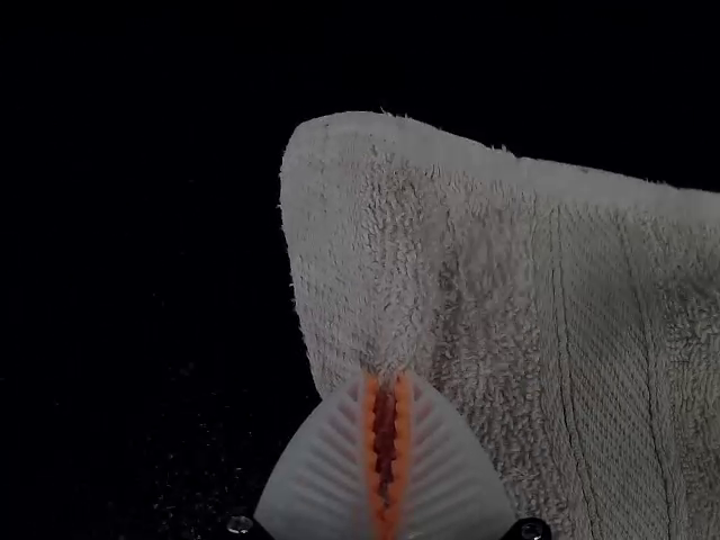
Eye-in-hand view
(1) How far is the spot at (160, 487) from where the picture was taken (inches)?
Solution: Depth: 5.3 inches.
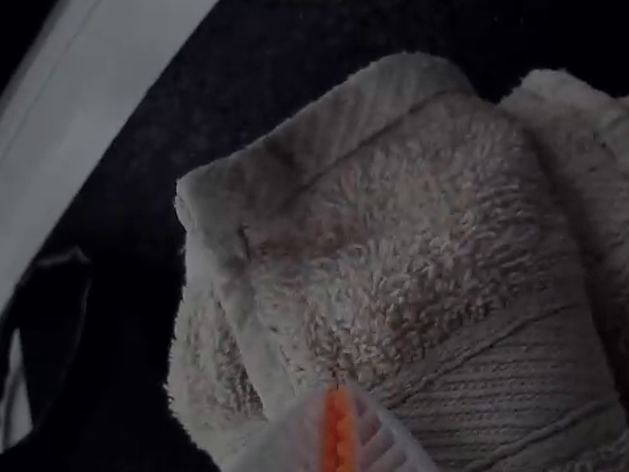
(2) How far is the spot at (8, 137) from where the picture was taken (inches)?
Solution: Depth: 22.5 inches.
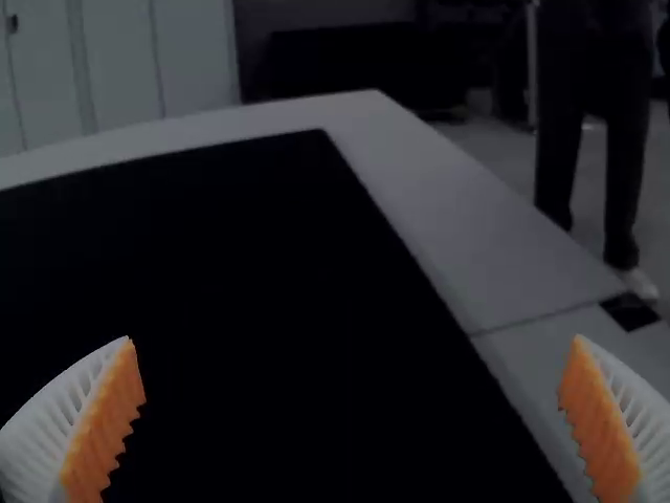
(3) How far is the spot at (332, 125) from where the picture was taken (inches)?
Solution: Depth: 36.7 inches.
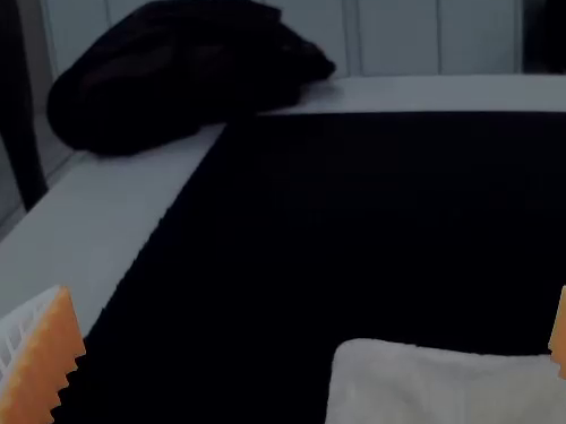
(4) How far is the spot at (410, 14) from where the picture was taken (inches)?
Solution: Depth: 130.6 inches.
